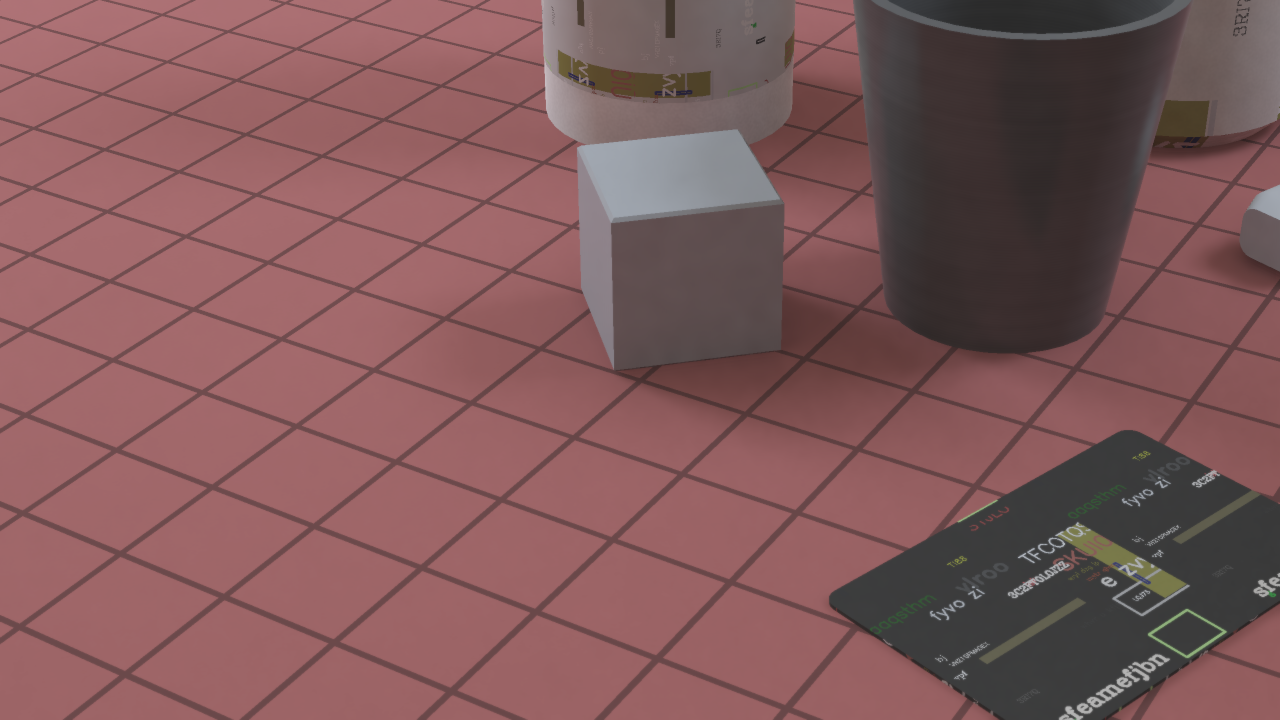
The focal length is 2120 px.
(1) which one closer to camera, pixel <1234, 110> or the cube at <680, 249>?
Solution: cube at <680, 249>
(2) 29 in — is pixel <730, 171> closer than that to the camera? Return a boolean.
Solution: true
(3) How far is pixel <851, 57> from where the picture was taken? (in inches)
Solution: 23.3
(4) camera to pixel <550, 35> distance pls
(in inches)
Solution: 21.4
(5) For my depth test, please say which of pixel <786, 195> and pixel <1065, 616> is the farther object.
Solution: pixel <786, 195>
